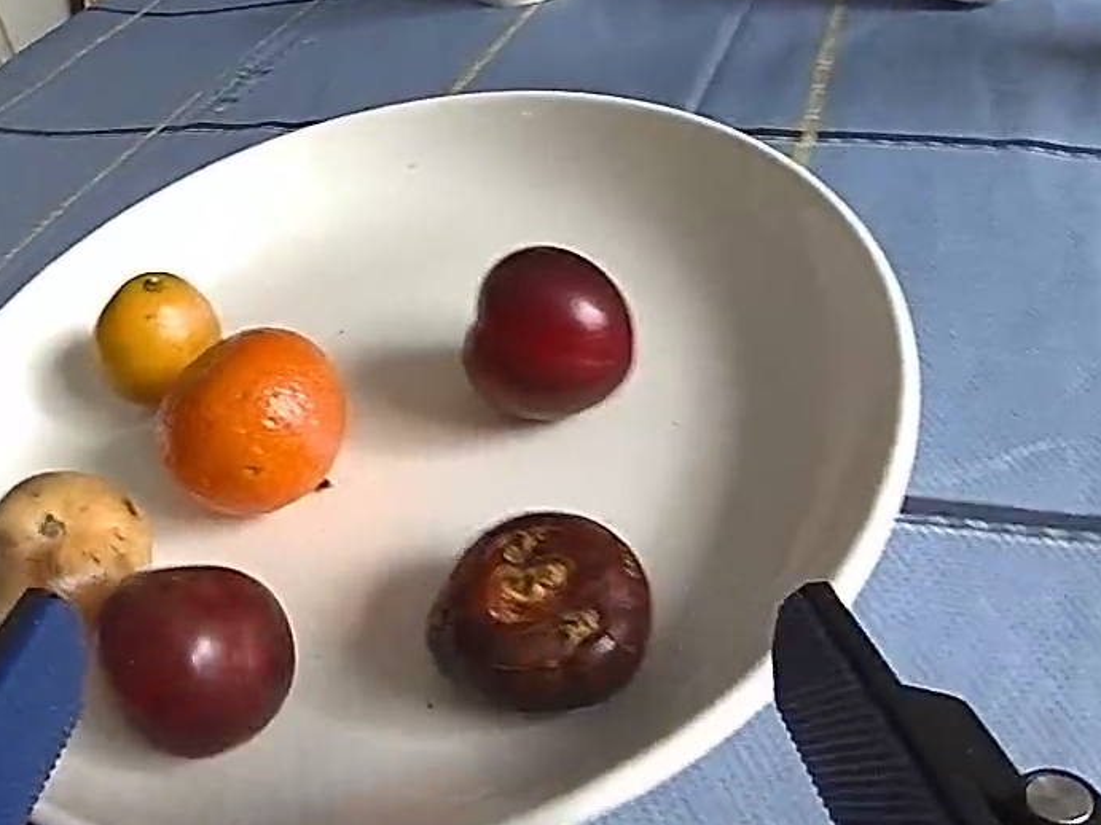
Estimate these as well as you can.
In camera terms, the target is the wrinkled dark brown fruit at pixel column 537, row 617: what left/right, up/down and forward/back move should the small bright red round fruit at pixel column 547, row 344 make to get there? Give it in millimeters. Left 7mm / down 48mm / back 50mm.
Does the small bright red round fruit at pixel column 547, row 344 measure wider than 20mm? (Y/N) Y.
